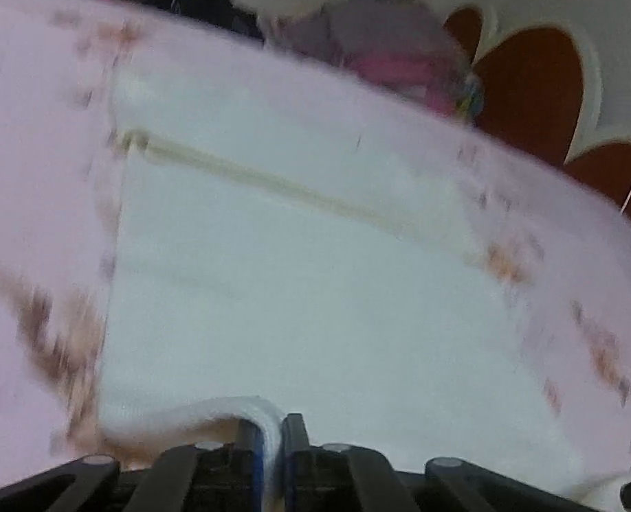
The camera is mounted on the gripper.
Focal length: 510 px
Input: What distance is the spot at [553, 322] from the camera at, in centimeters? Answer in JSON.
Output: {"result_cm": 54.0}
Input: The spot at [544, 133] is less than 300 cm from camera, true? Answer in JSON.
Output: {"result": true}
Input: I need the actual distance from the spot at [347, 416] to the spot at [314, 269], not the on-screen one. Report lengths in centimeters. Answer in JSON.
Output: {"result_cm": 12.3}
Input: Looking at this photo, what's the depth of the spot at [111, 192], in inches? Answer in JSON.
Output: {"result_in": 13.0}
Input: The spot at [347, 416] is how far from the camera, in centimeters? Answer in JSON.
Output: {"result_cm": 28.9}
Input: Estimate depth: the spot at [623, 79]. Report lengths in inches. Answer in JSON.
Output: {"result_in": 54.4}
